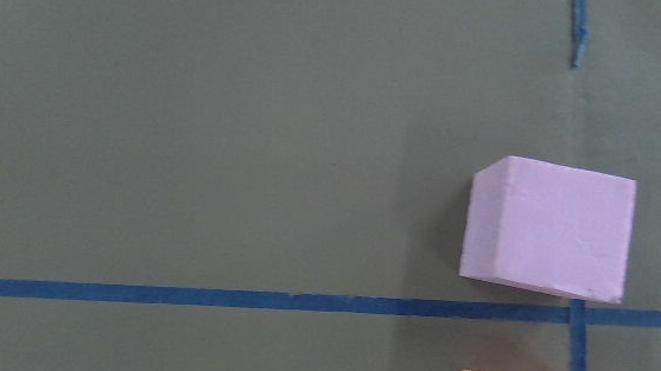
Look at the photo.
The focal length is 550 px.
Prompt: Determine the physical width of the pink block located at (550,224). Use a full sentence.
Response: The breadth of the pink block located at (550,224) is about 8.1 cm.

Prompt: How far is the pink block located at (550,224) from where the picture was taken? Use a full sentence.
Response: The camera depth at the pink block located at (550,224) is 26.4 cm.

